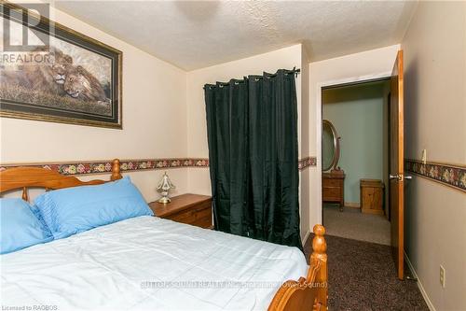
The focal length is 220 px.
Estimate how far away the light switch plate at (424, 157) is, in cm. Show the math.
Edges: (424, 149), (424, 164)
True size ≈ 11.6 cm
Size in pixels = 164 − 149 = 15 px
Depth = focal length × true size / size in pixels = 220 × 11.6 / 15 = 170.1 cm
